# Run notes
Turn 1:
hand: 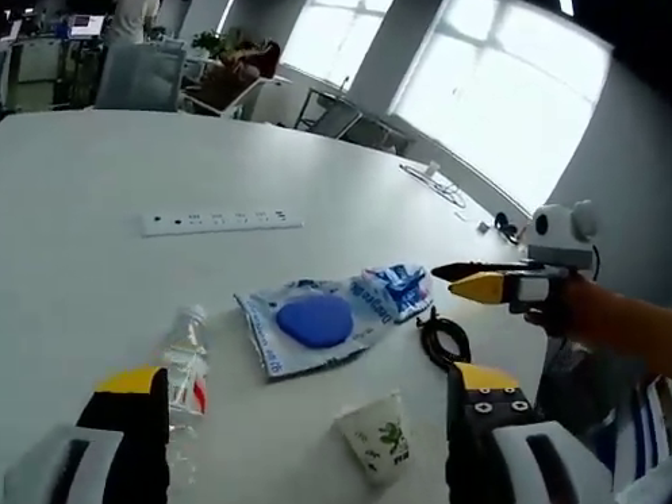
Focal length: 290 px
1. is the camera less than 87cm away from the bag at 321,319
Yes
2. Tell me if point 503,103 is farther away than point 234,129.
Yes
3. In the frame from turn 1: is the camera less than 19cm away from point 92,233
No
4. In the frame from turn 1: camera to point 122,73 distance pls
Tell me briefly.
Point 122,73 sits 91.5cm from the camera.
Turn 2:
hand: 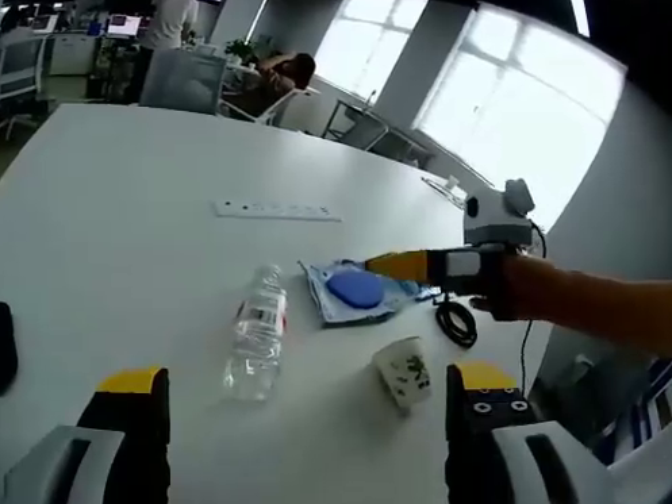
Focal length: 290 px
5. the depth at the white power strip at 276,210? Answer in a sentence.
From the lens, the white power strip at 276,210 is about 56.2cm away.
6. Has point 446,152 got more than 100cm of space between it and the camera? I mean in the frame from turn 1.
Yes
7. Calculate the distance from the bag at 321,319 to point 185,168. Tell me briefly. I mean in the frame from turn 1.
Going straight from the bag at 321,319 to point 185,168 covers 41.5cm.
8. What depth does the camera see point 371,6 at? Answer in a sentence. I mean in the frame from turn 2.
From the look of it, point 371,6 is 299.5cm from the camera.
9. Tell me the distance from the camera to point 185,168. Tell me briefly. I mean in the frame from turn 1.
Point 185,168 sits 51.0cm from the camera.
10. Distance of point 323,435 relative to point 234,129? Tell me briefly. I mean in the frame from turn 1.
Taking depth into account, point 234,129 and point 323,435 are 87.4cm apart.
